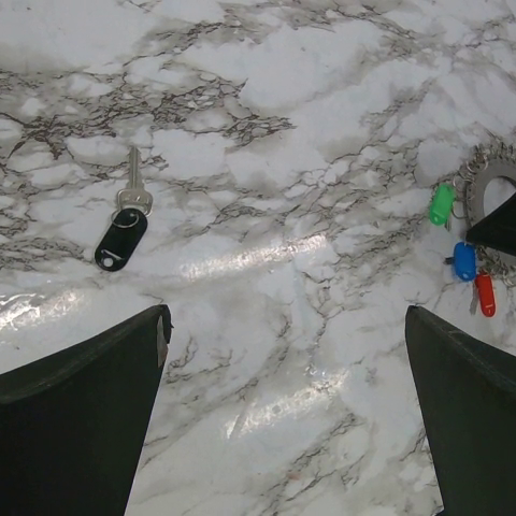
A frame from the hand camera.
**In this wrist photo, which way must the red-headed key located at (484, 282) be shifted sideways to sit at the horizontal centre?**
left

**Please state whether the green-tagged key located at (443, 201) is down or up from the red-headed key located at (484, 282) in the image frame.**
up

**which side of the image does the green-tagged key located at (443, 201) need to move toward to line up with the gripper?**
left

